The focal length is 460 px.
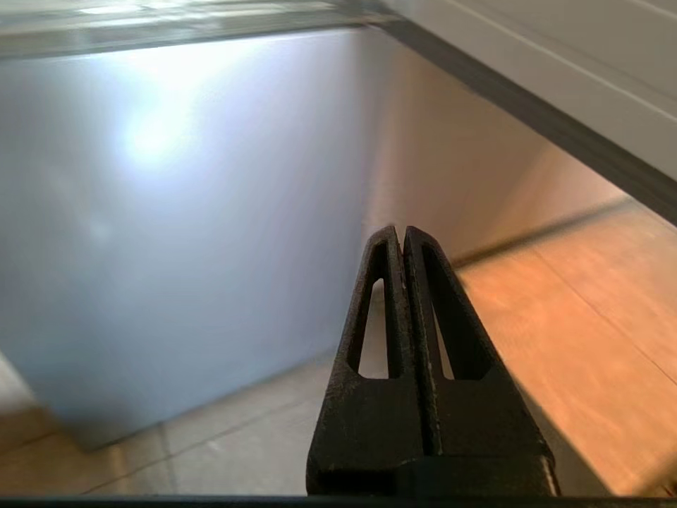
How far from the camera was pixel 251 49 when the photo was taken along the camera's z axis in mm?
542

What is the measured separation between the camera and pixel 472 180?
1.04m

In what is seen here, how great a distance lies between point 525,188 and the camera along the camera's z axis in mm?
1173

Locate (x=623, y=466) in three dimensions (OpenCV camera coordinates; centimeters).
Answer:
(63.2, 47.1, 96.9)

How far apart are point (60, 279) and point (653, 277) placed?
5.072 feet

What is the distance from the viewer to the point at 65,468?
924mm

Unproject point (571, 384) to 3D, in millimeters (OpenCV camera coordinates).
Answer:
(581, 327, 1101)

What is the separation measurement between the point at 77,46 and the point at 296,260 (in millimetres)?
461

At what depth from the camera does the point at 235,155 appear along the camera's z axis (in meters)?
0.62

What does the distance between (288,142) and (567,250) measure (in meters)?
1.13

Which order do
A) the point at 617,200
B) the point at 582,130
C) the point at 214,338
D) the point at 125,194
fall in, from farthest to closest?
the point at 617,200
the point at 214,338
the point at 125,194
the point at 582,130

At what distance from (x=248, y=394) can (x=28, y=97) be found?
75.1cm

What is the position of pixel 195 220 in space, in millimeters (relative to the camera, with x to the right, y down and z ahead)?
(-206, -48, 667)

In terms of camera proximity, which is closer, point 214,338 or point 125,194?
point 125,194

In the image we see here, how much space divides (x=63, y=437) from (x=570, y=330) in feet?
4.08

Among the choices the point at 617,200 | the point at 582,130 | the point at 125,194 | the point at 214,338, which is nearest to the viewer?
the point at 582,130

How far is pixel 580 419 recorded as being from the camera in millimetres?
1041

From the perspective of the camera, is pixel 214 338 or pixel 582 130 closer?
pixel 582 130

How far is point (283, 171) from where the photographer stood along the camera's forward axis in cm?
68.1

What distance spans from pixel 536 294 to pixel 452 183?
50.9 centimetres

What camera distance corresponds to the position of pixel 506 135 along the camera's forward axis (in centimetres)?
98.8

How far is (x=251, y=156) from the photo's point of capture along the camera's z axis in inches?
25.15

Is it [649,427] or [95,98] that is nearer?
[95,98]
